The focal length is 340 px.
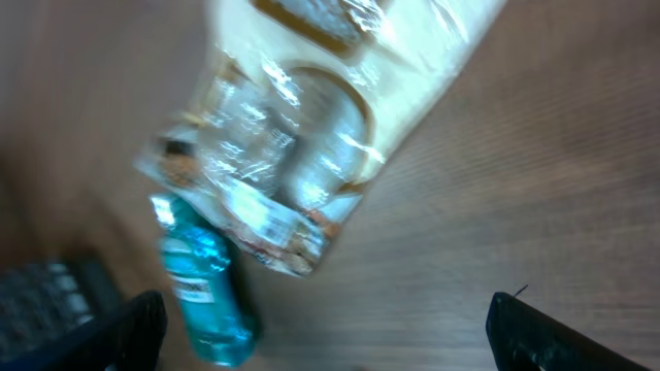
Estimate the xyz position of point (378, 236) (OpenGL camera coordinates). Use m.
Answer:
(0.032, -0.032, -0.207)

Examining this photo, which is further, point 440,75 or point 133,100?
point 133,100

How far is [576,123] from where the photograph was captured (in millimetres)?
136

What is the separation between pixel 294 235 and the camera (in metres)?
0.25

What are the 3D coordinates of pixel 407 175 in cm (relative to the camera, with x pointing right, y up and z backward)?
(4.5, 0.5, -18.4)

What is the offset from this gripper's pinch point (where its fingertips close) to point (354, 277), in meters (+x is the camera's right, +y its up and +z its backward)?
(0.019, -0.029, -0.134)

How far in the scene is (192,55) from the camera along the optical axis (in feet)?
0.84

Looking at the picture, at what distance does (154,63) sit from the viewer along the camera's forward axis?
0.939 feet

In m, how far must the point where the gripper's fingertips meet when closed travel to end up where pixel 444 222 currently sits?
0.11

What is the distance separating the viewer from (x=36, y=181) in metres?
0.58

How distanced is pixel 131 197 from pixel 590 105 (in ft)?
1.38

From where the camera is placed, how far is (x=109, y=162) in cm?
39.2

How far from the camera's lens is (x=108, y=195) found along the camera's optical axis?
1.383 feet

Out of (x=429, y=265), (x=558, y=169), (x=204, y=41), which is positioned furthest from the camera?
(x=204, y=41)

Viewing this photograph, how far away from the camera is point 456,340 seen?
0.20 metres

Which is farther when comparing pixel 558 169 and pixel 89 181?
pixel 89 181

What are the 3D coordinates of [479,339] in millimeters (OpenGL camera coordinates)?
(87, -88, -189)

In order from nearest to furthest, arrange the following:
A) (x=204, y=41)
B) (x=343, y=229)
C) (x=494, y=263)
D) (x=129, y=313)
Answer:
(x=129, y=313) < (x=494, y=263) < (x=343, y=229) < (x=204, y=41)

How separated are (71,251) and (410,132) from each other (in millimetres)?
662

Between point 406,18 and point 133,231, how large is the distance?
0.40m

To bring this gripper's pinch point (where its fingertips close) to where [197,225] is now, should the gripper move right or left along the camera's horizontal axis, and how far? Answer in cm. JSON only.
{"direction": "left", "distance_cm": 11.2}

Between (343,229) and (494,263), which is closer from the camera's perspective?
(494,263)

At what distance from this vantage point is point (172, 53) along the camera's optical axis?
0.27 metres

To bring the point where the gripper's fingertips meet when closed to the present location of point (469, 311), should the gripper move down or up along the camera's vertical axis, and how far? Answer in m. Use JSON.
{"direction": "down", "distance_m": 0.037}

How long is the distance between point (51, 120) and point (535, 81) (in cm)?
57.0

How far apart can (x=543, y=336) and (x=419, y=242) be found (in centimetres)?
12.2

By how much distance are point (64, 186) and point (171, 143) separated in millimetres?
393
